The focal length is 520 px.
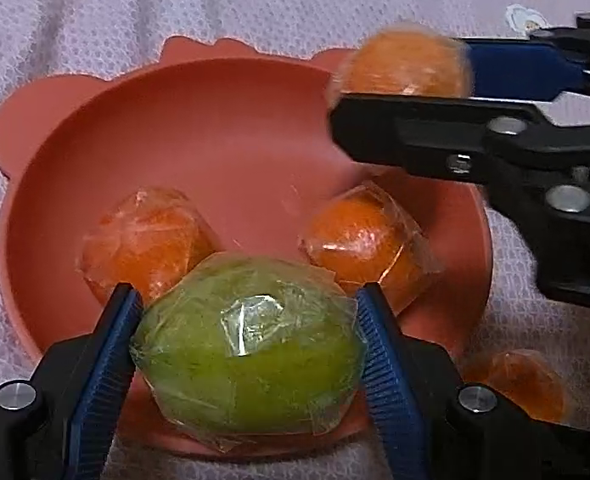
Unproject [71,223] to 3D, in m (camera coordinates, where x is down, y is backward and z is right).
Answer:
(-0.004, -0.148, -0.067)

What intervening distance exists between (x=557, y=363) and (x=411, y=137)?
0.115 metres

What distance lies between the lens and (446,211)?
0.184 metres

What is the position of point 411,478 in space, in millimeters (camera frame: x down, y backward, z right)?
(39, -77, 19)

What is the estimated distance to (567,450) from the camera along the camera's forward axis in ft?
0.241

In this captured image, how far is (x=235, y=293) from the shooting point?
0.346ft

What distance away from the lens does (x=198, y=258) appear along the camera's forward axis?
0.445 ft

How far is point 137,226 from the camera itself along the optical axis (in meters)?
0.130

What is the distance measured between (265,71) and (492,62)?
0.276 feet

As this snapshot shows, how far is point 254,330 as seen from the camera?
10.1 centimetres

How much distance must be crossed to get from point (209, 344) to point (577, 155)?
7.8 cm

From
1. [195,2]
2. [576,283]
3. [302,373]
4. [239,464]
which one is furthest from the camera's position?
[195,2]

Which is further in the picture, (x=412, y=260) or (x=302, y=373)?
(x=412, y=260)

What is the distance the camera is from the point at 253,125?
186mm

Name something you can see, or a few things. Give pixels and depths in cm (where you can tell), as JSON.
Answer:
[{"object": "round terracotta-red plate", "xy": [211, 132], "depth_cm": 18.0}, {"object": "film-wrapped green fruit", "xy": [250, 357]}]

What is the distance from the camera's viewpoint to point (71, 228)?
0.148m

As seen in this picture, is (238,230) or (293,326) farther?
(238,230)

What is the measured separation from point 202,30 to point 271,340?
14.8 centimetres
